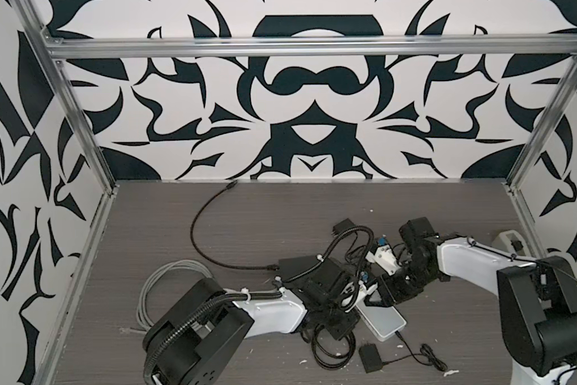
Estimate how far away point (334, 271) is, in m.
0.776
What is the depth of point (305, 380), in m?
0.878
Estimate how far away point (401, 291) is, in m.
0.884
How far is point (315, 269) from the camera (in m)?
0.794
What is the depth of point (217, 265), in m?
1.050
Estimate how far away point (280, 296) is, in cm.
66.2
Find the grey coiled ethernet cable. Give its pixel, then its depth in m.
(152, 278), 1.016 m
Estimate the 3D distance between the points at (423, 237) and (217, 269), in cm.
49.0
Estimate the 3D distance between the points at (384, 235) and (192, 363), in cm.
54.9
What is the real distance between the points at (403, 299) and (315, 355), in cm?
21.7
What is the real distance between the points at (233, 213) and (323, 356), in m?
0.486
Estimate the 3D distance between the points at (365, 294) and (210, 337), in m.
0.431
